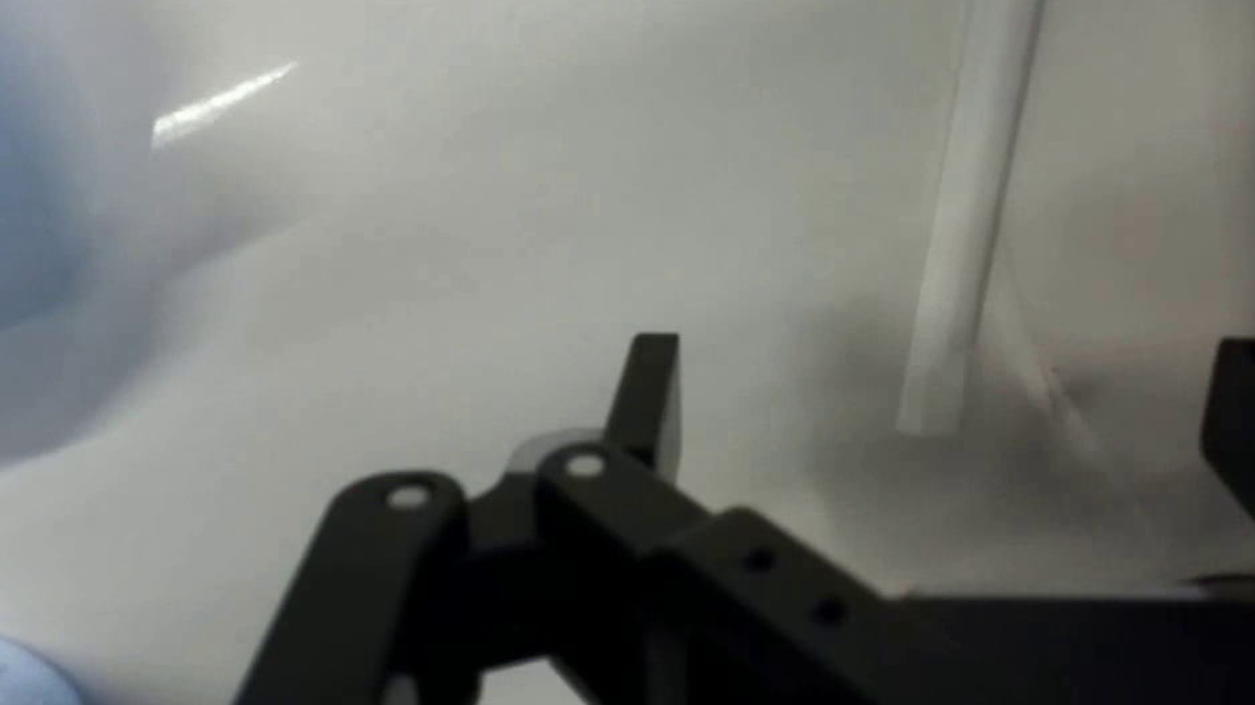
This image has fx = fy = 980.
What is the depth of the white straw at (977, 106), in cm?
19.3
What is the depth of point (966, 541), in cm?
23.6
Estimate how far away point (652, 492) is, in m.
0.110
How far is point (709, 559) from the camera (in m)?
0.091
